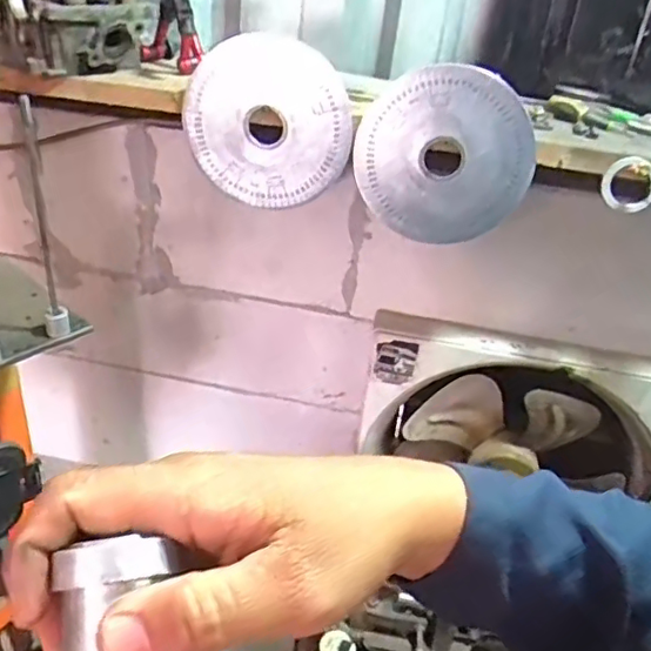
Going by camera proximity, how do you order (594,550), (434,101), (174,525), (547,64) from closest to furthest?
(174,525), (594,550), (434,101), (547,64)

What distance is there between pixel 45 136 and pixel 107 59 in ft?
0.597

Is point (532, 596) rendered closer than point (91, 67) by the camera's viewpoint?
Yes

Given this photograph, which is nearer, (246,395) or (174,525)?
(174,525)

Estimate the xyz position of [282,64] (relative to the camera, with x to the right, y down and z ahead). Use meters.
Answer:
(-0.040, -0.241, 0.627)

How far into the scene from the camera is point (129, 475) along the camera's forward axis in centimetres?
23.1

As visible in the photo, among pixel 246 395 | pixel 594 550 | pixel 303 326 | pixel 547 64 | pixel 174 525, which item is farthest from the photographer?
pixel 246 395

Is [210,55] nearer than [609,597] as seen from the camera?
No

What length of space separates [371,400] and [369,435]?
0.223 feet

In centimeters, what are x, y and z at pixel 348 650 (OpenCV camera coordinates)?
(2.5, 35.5, 74.2)

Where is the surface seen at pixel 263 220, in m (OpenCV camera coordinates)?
(-0.074, -0.127, 0.821)

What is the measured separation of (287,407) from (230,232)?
268mm

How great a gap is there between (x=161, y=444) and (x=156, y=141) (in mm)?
459

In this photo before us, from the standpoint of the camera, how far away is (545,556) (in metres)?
0.284

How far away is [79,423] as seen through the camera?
1053mm

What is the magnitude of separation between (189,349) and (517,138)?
52.6 cm

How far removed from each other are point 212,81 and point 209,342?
383 millimetres

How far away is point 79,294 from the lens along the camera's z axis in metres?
0.915

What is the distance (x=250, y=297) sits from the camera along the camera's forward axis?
0.874 m

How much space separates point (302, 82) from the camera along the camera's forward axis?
2.076 feet

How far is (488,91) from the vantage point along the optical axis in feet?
1.995

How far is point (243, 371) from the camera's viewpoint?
946mm

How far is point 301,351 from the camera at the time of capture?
0.900m
